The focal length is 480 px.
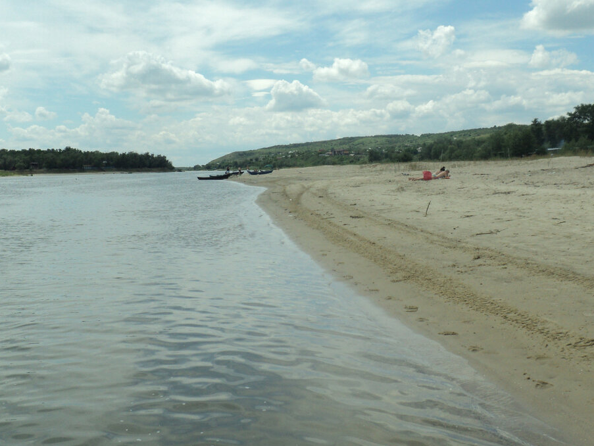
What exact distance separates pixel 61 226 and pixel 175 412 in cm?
1882

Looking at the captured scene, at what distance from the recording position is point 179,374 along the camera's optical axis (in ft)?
17.2

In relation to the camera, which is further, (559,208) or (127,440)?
(559,208)

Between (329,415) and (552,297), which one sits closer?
(329,415)

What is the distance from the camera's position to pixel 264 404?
14.6ft

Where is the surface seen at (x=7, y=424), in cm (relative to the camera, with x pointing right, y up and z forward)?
(-254, -177, 434)

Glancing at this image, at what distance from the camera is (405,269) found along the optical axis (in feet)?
31.8

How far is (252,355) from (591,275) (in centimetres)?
550

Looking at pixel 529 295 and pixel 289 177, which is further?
pixel 289 177

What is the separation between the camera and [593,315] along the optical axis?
19.4ft

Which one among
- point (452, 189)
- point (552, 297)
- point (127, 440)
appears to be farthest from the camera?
point (452, 189)

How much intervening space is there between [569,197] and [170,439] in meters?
16.1

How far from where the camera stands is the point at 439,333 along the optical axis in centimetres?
632

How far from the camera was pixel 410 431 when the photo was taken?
386cm

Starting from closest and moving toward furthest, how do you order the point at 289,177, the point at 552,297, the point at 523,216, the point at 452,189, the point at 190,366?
the point at 190,366, the point at 552,297, the point at 523,216, the point at 452,189, the point at 289,177

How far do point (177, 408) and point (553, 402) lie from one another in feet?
11.2

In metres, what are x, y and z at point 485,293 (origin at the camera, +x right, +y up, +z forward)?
(3.00, -1.11, 7.44)

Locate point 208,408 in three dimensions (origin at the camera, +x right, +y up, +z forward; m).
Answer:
(-0.81, -1.70, 4.41)

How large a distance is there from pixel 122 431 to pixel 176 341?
7.41ft

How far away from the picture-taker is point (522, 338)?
18.6 feet

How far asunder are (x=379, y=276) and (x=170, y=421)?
240 inches

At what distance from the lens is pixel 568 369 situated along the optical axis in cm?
475

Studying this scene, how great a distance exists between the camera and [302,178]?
6094 cm
